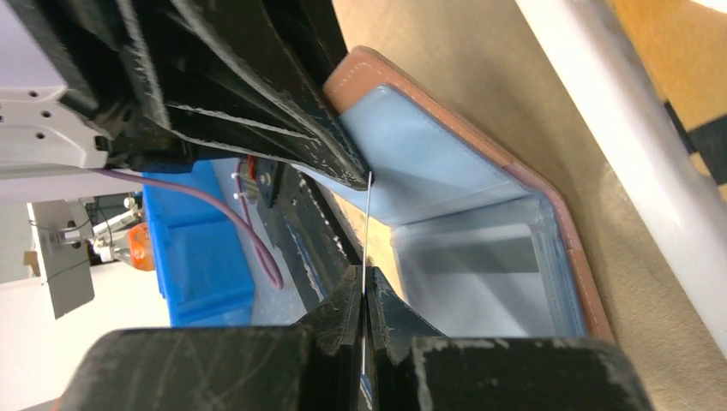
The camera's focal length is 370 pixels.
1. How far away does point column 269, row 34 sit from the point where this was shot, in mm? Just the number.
94
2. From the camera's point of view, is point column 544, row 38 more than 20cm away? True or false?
False
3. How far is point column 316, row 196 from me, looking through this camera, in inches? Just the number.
12.6
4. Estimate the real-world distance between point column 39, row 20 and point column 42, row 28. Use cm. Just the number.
0.3
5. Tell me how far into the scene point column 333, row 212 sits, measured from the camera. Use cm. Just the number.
30.8
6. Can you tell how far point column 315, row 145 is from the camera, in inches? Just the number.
5.4
